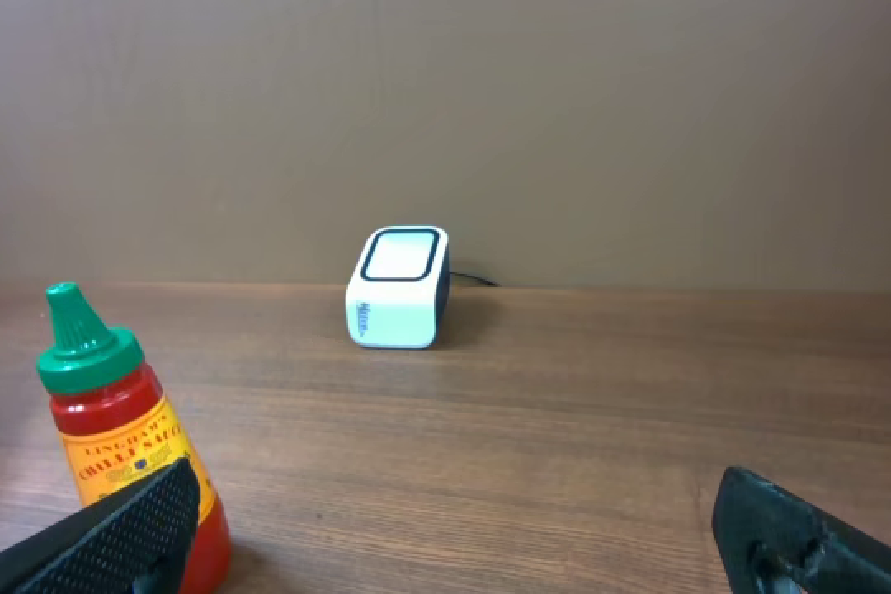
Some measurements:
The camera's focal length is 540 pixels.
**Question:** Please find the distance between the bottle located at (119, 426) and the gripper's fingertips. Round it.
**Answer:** Approximately 21 cm.

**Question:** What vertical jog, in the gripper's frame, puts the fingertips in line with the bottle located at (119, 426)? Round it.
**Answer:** Down 8 cm.

